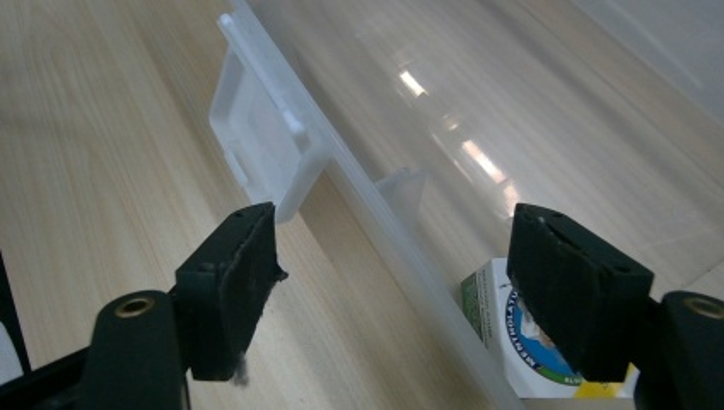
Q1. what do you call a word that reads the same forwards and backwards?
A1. it's called a palindrome, like "level".

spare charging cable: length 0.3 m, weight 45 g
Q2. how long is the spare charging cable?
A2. 0.3 m

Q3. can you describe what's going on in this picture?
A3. two dark gripper fingers are reaching over the edge of a clear plastic container on a light wood-grain surface. a small printed carton sits inside the container near the right finger, and a white plastic flap sticks out from the rim. some bright reflections show on the clear plastic.

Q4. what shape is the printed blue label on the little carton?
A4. round, like a circle

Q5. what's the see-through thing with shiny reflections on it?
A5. a clear plastic bin

Q6. Which of these is closer to the viewer: the latch located at (x=256, y=135) or the spot at (x=294, y=233)?
A6. The latch located at (x=256, y=135)

Q7. So how far away from us is the spot at (x=525, y=36) in this picture? In centimeters, please.
A7. 24.8 cm

